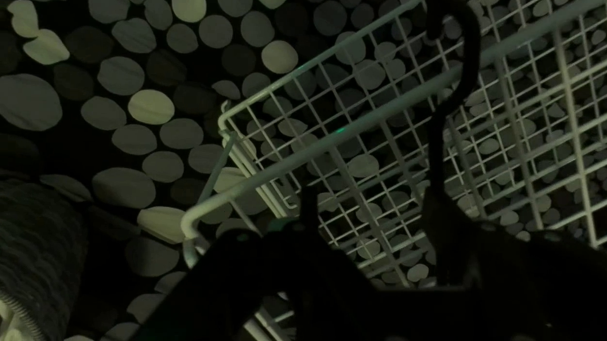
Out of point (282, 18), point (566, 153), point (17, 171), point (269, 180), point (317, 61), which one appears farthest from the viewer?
point (566, 153)

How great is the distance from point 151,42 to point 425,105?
15.02 inches

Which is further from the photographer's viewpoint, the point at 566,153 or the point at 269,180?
the point at 566,153

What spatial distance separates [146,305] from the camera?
24.00 inches

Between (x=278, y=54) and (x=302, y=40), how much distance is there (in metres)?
0.036

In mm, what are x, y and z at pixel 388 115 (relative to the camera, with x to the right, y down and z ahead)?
(39, -25, 163)

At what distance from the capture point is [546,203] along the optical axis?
60.3 cm

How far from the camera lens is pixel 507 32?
48.2 cm

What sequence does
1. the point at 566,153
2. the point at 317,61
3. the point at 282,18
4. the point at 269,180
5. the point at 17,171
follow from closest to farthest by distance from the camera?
the point at 269,180, the point at 317,61, the point at 282,18, the point at 17,171, the point at 566,153

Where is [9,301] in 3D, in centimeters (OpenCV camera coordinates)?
(-24.8, 11.1, 30.2)

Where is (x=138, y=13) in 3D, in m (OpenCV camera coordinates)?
(-0.203, -0.194, 0.441)

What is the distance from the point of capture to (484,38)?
48.1 centimetres

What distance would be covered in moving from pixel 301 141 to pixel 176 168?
0.614 ft

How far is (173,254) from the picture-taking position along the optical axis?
57.7cm

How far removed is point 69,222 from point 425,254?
1.841ft

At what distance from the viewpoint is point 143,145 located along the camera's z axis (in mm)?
501

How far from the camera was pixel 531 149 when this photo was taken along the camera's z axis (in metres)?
0.554

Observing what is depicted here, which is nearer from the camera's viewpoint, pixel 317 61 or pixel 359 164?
pixel 317 61

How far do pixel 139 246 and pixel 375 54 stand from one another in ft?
1.508

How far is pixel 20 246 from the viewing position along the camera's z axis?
365mm

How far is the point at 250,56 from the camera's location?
46.8cm

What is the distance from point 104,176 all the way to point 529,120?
2.073ft

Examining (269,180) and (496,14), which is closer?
(269,180)
